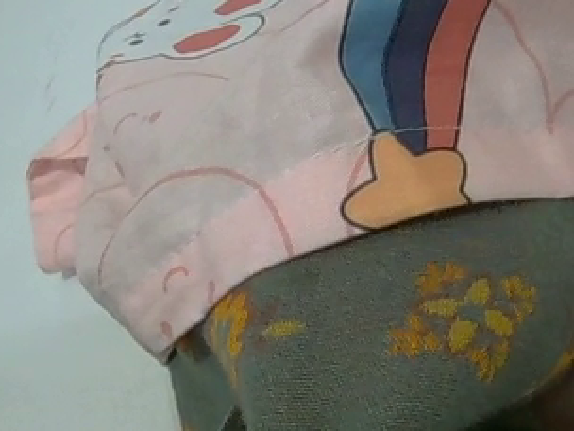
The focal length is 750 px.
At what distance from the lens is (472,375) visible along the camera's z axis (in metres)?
0.105

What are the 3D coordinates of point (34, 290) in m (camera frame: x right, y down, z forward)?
(-0.147, 0.044, 0.437)

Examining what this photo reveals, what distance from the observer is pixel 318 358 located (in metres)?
0.103

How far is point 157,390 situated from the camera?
0.331 metres

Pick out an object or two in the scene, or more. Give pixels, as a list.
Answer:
- pillowcase (552, 65)
- pillow (438, 310)

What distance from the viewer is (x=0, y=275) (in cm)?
47.6

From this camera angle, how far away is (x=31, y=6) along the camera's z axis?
55.3 centimetres

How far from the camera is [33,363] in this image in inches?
16.41

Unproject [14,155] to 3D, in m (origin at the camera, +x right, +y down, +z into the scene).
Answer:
(-0.181, -0.038, 0.507)

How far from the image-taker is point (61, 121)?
470 millimetres

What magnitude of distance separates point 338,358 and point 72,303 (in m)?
0.327

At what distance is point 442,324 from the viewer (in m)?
0.108
